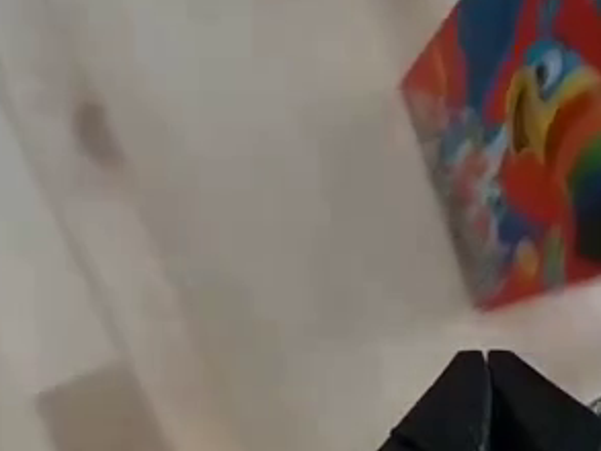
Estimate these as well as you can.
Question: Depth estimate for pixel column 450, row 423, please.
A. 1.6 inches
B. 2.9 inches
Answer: B.

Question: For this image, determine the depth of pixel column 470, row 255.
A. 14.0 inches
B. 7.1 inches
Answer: B.

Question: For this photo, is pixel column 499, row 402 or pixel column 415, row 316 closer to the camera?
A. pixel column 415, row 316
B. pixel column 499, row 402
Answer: B.

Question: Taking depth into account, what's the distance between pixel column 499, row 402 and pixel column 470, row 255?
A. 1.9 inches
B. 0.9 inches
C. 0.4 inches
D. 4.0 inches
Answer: D.

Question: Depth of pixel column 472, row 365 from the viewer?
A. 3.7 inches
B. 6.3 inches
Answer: A.

